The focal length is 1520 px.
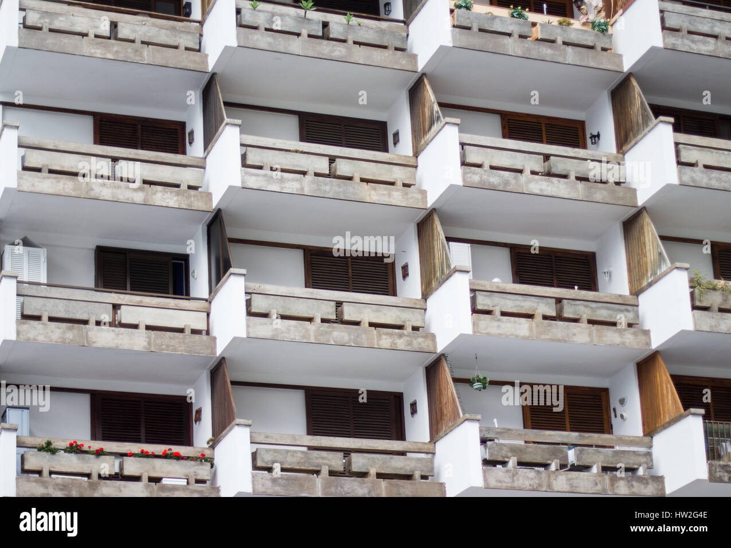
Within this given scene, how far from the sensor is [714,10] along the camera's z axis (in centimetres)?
4014

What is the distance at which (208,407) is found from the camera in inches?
1347

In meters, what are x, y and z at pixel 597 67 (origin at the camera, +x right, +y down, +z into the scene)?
(5.88, -5.22, 38.60)

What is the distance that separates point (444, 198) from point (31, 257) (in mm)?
9735

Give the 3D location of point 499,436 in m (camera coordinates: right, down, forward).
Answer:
(2.96, 3.58, 33.57)

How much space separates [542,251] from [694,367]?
473 cm

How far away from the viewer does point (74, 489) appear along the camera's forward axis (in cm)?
3027

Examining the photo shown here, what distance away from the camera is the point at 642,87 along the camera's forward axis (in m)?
39.9

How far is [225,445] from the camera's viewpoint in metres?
32.2

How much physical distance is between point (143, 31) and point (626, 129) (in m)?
12.3

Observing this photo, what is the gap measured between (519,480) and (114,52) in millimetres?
13844

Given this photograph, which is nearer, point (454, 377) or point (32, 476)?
point (32, 476)

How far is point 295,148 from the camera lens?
36.2 m

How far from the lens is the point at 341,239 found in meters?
37.2

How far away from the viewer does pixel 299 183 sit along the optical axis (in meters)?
35.5

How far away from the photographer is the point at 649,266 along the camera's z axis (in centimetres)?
3660

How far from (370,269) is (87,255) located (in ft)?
22.4

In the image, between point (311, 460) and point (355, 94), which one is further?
point (355, 94)

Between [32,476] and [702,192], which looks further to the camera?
[702,192]

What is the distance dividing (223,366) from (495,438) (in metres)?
6.23

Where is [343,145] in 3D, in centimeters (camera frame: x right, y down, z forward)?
(-55, -323, 3844)
